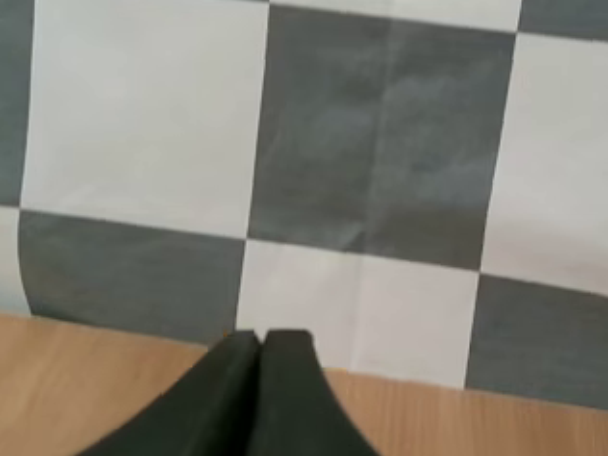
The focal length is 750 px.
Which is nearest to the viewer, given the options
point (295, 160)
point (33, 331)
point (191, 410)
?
point (191, 410)

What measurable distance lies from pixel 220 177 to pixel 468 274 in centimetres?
17.4

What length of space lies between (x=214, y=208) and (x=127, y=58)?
113 millimetres

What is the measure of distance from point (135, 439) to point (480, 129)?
1.303ft

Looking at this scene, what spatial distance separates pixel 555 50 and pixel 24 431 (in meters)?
0.374

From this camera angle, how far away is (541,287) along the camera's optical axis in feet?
1.536

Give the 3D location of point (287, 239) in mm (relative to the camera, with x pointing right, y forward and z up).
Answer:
(-10, 499, -7)

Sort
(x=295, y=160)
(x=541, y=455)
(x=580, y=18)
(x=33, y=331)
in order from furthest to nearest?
1. (x=33, y=331)
2. (x=295, y=160)
3. (x=541, y=455)
4. (x=580, y=18)

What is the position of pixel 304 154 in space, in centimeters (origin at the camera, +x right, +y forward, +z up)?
(0.1, 48.3, 4.8)

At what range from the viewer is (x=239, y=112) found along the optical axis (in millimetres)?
482

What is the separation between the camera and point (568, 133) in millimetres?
432

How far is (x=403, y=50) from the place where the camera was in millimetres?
448

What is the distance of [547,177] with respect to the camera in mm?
445

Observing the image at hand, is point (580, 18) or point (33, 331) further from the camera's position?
point (33, 331)

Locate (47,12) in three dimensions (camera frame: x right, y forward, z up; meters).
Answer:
(-0.165, 0.478, 0.139)

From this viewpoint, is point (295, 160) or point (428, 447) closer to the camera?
point (428, 447)

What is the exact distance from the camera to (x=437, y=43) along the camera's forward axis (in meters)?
0.440

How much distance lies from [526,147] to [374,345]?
16.5 cm

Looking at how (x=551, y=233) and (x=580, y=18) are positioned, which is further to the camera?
(x=551, y=233)

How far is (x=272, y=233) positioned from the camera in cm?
50.0

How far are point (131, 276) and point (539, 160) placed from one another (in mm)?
280

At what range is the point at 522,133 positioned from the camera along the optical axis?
0.441m

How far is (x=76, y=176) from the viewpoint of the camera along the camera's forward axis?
0.510 metres
